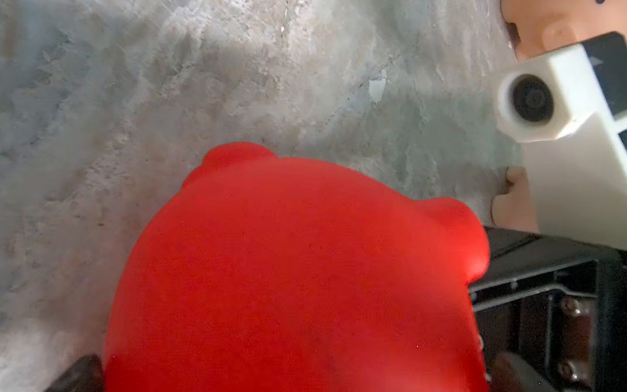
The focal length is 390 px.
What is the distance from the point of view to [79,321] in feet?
0.426

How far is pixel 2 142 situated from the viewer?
0.112m

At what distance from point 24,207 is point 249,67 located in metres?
0.101

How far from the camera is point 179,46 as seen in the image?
15.0 cm

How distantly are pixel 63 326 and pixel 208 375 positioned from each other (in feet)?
0.236

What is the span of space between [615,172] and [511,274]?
5.9 cm

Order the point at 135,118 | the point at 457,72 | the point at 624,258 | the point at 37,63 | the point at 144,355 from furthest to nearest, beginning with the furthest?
the point at 457,72 > the point at 624,258 > the point at 135,118 > the point at 37,63 > the point at 144,355

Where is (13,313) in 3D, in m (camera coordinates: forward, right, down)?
(0.117, -0.090, 0.032)

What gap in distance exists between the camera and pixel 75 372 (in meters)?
0.089

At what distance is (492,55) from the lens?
14.74 inches

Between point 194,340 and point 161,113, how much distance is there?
9.0 cm

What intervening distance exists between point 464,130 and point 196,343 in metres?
0.295

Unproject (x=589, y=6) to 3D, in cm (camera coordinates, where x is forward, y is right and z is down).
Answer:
(33.8, 23.8, -15.5)

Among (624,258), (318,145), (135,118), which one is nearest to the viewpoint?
(135,118)

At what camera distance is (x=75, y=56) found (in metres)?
0.125

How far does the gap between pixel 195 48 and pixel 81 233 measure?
0.078 m

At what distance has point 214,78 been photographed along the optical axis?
16.2 centimetres

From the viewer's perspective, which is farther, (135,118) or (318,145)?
(318,145)

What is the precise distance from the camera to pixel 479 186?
0.345m

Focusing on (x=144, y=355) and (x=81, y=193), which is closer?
(x=144, y=355)

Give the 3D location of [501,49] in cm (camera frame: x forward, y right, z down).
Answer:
(38.9, 18.6, -13.8)

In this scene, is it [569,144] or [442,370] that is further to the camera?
[569,144]

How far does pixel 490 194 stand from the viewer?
1.187 ft
